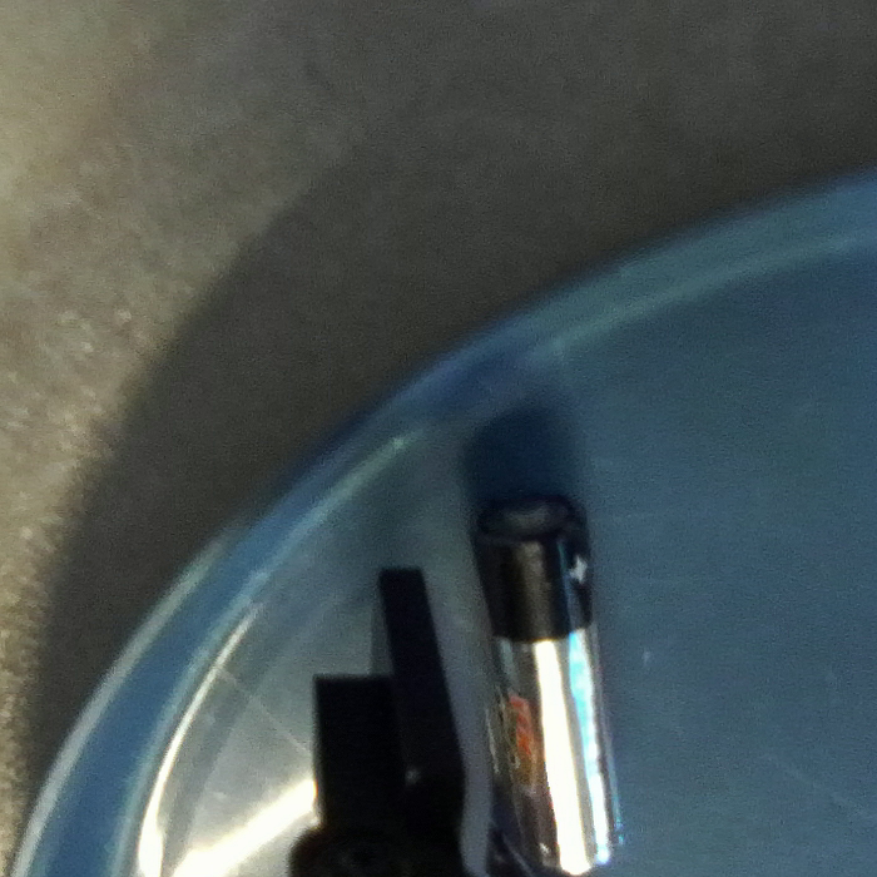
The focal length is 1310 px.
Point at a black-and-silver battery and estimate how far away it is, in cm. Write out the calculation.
Location: (554, 702)
Opposite edges: (500, 692), (595, 683)
Apparent span = √((595 − 500)² + (692 − 683)²) = 95 px
True span ≈ 1.2 cm
Distance = focal length × true span / apparent span = 1310 × 1.2 / 95 = 16.5 cm
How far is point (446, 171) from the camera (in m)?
0.150
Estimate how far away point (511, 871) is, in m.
0.186
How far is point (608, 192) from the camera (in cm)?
15.2
